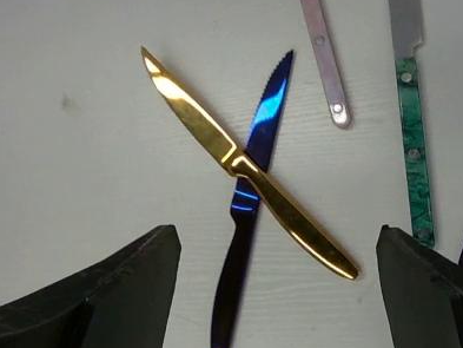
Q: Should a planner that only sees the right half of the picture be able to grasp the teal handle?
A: yes
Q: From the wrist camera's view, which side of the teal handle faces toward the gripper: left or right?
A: left
